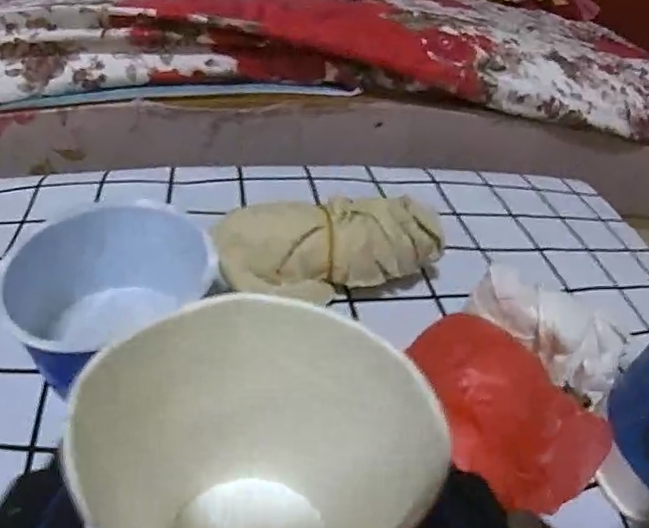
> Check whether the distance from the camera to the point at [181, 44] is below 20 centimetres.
no
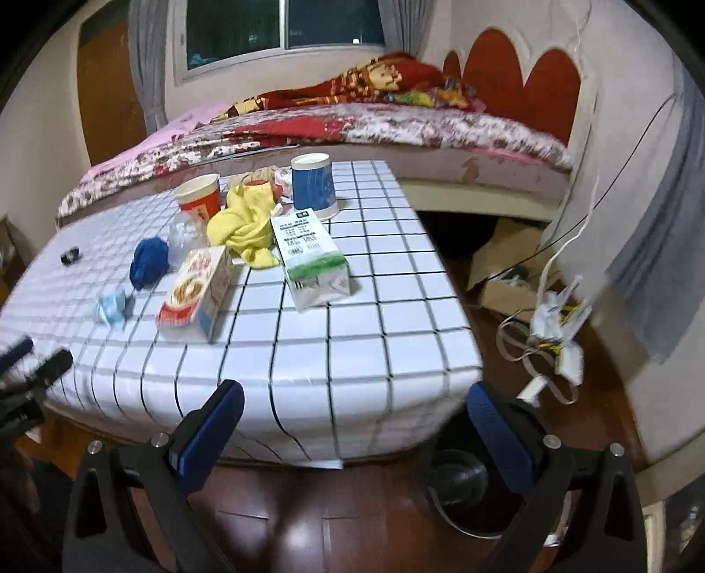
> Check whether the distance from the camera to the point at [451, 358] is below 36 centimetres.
yes
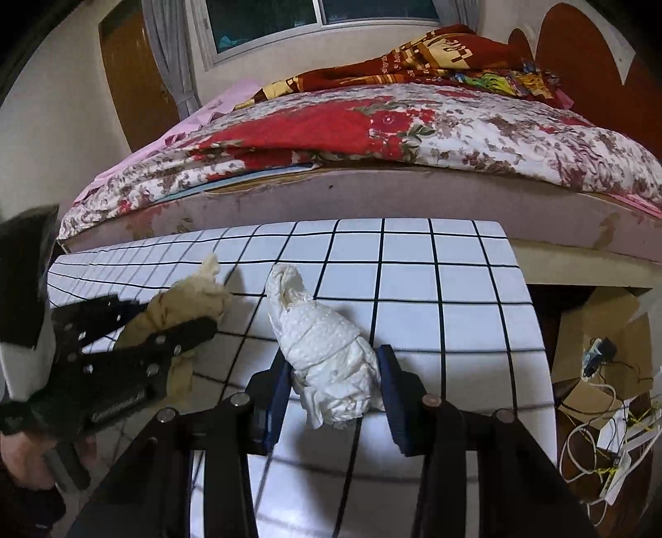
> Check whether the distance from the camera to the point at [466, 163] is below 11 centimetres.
no
